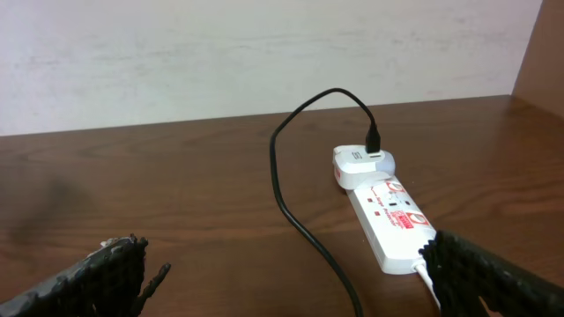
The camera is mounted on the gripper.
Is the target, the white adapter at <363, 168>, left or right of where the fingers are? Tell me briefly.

Confirmed: right.

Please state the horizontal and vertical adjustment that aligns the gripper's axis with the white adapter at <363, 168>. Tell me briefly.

You'd move 0.098 meters to the right and 0.082 meters down.

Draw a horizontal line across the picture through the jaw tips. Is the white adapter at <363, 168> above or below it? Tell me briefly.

In the picture, the white adapter at <363, 168> is above the jaw tips.

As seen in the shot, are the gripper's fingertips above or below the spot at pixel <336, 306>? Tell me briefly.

The gripper's fingertips appear above the spot at pixel <336, 306> in the shot.

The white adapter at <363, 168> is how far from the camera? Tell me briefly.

Maybe 0.340 meters.

